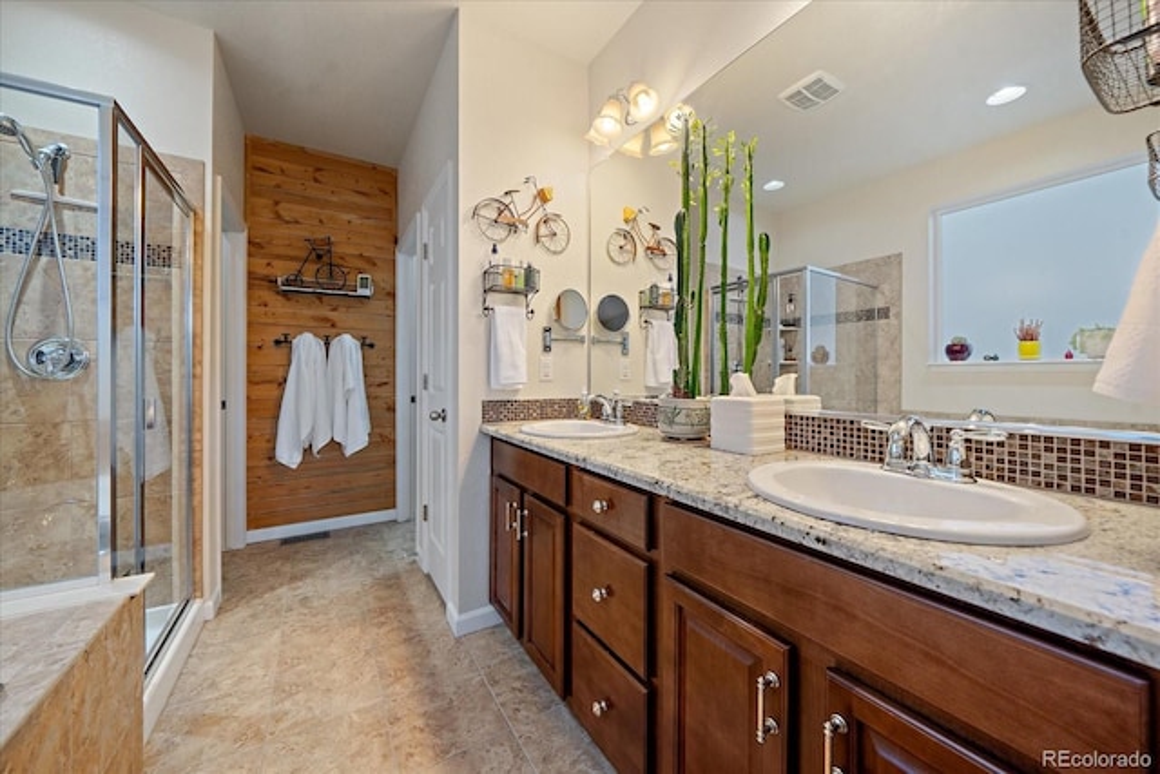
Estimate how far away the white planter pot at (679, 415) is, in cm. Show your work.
Opposite edges: (656, 418), (709, 418)
Actual size ≈ 17.5 cm
Size in the image = 709 − 656 = 53 px
Focal length ≈ 460 px
Depth = focal length × actual size / size in the image = 460 × 17.5 / 53 = 151.9 cm
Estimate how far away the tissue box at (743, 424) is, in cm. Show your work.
Opposite edges: (709, 424), (785, 424)
Actual size ≈ 20.9 cm
Size in the image = 785 − 709 = 76 px
Depth = focal length × actual size / size in the image = 460 × 20.9 / 76 = 126.5 cm
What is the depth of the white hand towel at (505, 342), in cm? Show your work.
Opposite edges: (508, 305), (508, 389)
Actual size ≈ 35.8 cm
Size in the image = 389 − 305 = 84 px
Depth = focal length × actual size / size in the image = 460 × 35.8 / 84 = 196.0 cm
